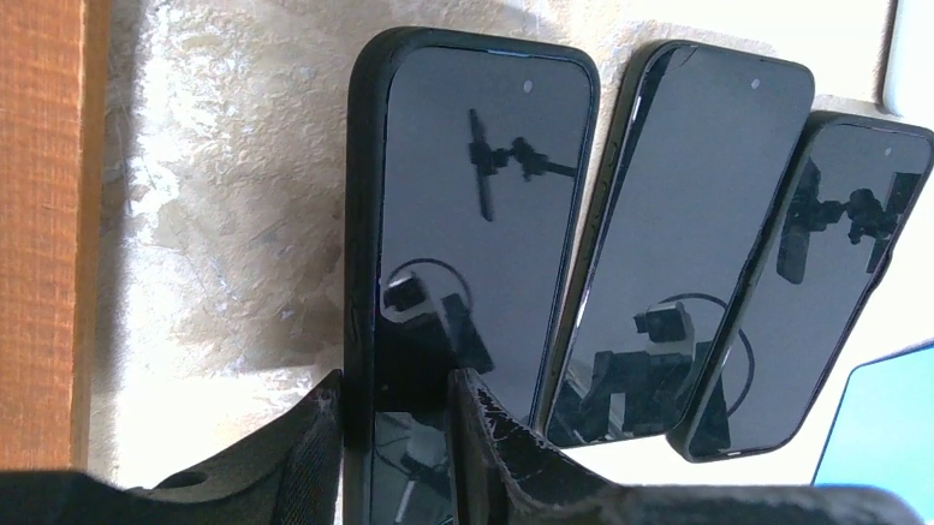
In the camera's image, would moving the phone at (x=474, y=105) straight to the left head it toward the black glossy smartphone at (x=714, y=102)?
No.
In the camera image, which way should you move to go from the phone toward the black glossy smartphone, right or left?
Right.
